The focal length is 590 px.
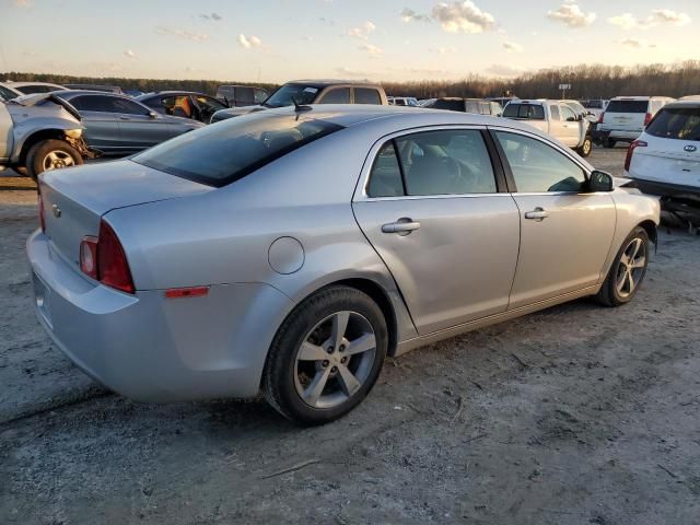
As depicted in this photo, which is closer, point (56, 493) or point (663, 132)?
point (56, 493)

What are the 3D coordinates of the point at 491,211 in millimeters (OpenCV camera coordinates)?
(858, -308, 3580)

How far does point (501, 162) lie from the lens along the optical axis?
3781mm

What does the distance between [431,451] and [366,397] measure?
1.91 ft

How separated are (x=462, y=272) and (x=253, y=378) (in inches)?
55.4

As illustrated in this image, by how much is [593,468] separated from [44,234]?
10.1 ft

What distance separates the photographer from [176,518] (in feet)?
7.76

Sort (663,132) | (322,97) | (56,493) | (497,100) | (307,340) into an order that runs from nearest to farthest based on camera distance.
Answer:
1. (56,493)
2. (307,340)
3. (663,132)
4. (322,97)
5. (497,100)

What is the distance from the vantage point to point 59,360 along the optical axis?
3.64m

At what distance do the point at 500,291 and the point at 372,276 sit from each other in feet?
3.71

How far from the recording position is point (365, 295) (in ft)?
10.00

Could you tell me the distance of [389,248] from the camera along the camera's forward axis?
121 inches

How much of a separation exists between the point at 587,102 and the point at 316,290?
144ft

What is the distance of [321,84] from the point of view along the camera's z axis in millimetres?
12109

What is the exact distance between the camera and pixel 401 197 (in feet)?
10.5

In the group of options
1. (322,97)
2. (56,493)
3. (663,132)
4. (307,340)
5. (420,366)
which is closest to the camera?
(56,493)

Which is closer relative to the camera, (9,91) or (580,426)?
(580,426)

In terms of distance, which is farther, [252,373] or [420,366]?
[420,366]

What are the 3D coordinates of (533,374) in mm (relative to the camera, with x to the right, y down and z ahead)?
(1157, 708, 3734)

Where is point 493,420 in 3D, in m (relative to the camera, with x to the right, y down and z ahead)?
(0.78, 0.85, 3.19)

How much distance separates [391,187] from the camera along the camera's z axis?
3.19 metres

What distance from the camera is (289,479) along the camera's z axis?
264 centimetres

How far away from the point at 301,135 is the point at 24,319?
2.54m
